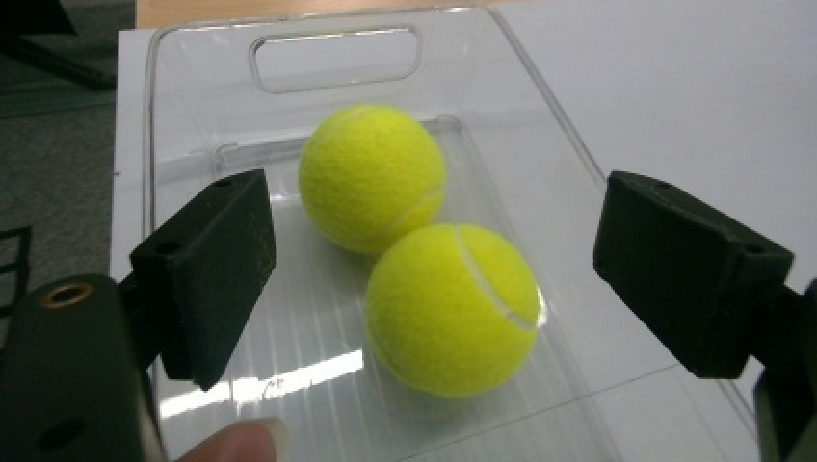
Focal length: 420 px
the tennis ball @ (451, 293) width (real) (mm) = 64
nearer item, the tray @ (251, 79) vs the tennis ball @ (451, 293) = tennis ball
